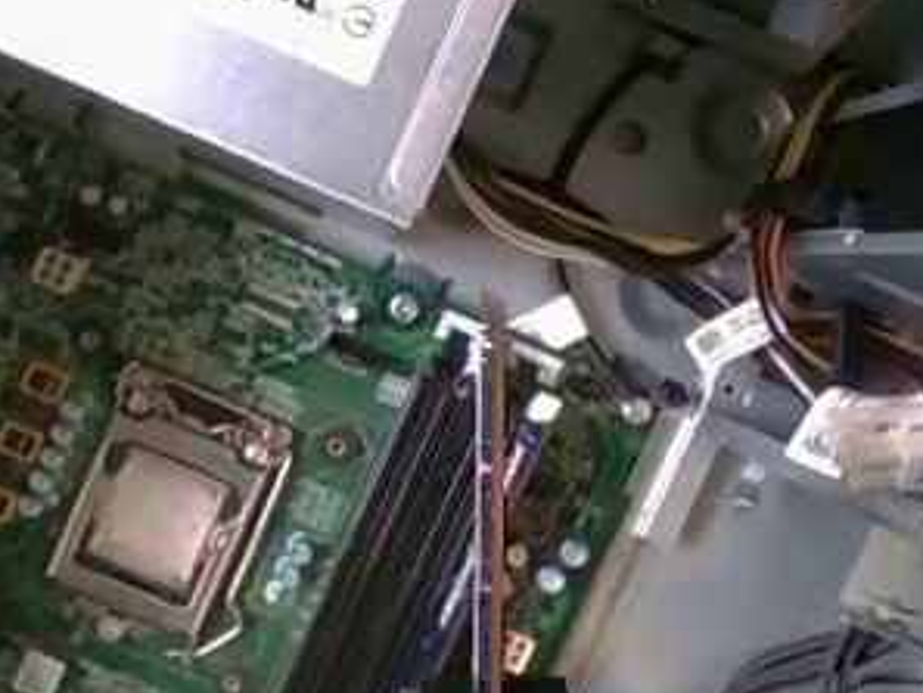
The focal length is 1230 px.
the processor socket depth (from camera) ... 34.3 centimetres
the processor socket width across ... 5.0 centimetres
